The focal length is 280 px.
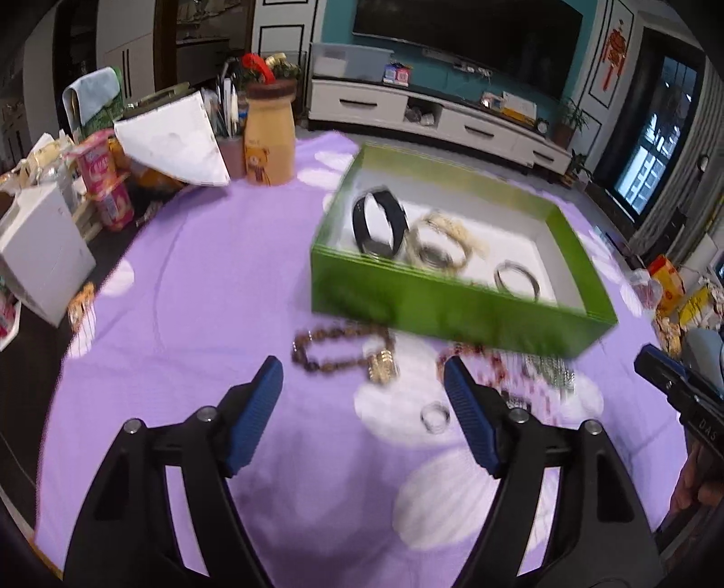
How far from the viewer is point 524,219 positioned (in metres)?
0.334

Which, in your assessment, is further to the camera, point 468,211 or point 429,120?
point 429,120

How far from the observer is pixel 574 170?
73.49 inches

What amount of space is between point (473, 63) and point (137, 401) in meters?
2.315

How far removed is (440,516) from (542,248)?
1.148 ft

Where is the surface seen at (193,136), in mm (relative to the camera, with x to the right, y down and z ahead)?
(-231, -206, 289)

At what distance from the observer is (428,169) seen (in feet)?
1.032

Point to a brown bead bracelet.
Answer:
(337,351)

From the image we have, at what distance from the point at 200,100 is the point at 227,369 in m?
0.392

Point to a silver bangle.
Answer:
(518, 278)

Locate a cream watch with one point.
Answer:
(441, 244)

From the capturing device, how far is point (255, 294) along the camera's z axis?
0.229 metres

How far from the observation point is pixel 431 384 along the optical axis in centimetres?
20.0

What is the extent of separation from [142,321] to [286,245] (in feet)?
0.535

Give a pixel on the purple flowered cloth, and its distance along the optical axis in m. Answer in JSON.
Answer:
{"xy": [190, 281], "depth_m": 0.226}

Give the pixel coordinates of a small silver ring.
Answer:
(435,417)

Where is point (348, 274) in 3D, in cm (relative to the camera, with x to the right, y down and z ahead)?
(-0.9, -0.8, 18.3)

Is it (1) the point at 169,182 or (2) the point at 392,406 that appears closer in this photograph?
(2) the point at 392,406

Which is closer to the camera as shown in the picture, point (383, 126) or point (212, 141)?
point (212, 141)

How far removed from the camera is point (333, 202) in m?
0.208

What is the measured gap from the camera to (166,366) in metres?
0.171

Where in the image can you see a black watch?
(378,222)

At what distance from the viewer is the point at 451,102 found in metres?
1.438
